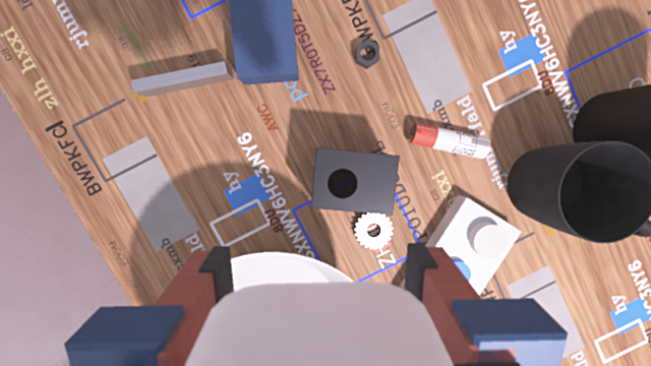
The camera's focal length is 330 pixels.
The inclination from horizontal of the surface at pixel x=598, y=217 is 87 degrees.
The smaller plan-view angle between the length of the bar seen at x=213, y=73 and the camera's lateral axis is 12 degrees.
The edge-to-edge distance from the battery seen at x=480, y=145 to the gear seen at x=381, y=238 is 65 millimetres.
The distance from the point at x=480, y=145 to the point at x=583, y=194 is 109 millimetres.
